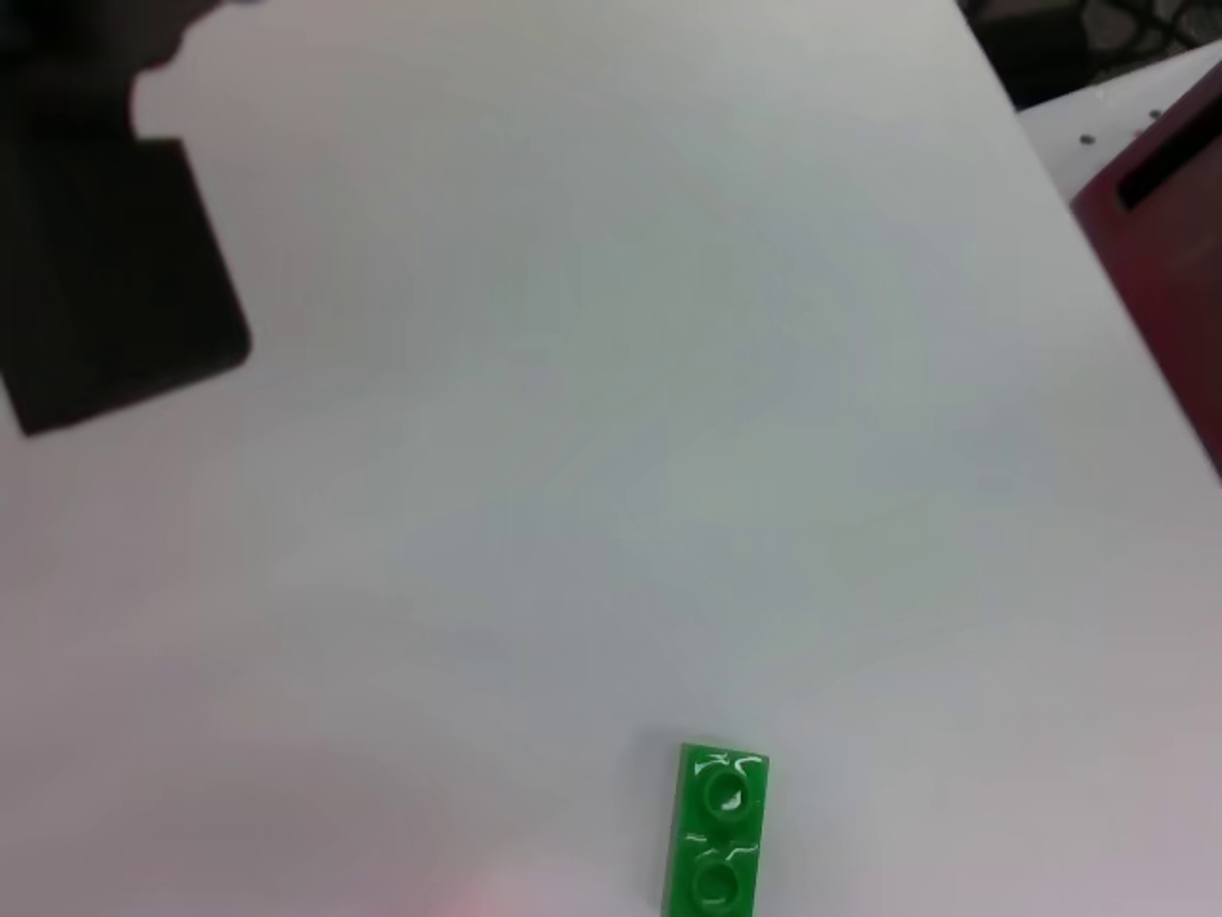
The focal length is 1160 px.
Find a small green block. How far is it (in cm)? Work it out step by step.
Location: (722, 784)
Opposite edges: (674, 829), (758, 838)
Apparent span = √((758 − 674)² + (838 − 829)²) = 84 px
Physical span ≈ 1.5 cm
Distance from the camera = focal length × physical span / apparent span = 1160 × 1.5 / 84 = 20.7 cm
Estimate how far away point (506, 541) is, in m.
0.228
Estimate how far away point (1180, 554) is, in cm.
23.6
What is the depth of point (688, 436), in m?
0.235
